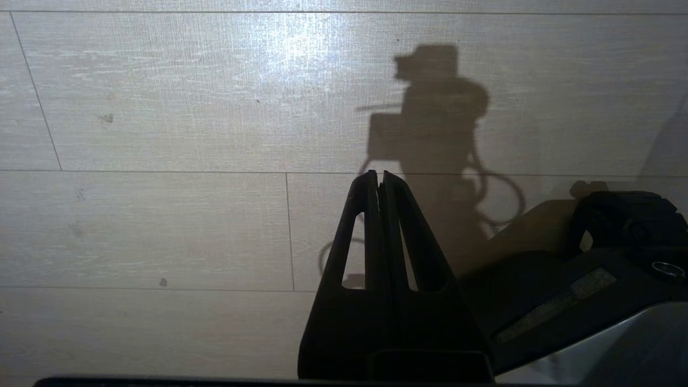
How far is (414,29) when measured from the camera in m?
0.413

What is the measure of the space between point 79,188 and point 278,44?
348 millimetres

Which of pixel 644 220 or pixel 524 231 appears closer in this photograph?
pixel 644 220

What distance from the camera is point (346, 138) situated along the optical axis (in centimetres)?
46.2

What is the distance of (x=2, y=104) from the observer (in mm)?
459

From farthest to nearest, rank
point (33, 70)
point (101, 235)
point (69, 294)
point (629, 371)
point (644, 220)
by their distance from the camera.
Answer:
point (69, 294) → point (101, 235) → point (33, 70) → point (644, 220) → point (629, 371)

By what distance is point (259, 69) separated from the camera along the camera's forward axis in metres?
0.433

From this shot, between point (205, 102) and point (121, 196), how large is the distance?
7.44 inches

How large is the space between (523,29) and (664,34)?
0.537 ft

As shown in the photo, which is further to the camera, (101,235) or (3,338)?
(3,338)

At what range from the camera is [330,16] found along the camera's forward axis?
1.346 feet

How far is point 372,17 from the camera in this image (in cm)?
41.0

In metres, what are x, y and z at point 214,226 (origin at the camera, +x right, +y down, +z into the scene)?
(-0.186, 0.048, 0.513)

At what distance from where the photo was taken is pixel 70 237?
1.737 feet

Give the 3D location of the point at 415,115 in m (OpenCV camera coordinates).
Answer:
(0.091, -0.099, 0.451)

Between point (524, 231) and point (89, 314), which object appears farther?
point (89, 314)

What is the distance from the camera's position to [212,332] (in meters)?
0.588

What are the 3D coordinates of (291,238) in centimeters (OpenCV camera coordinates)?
(-7.6, 6.6, 51.8)

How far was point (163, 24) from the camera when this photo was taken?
0.417m

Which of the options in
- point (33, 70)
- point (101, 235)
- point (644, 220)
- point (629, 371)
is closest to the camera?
point (629, 371)

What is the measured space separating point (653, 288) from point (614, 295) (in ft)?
0.084

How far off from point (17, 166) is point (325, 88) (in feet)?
1.446

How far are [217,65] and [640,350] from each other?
50.2 centimetres
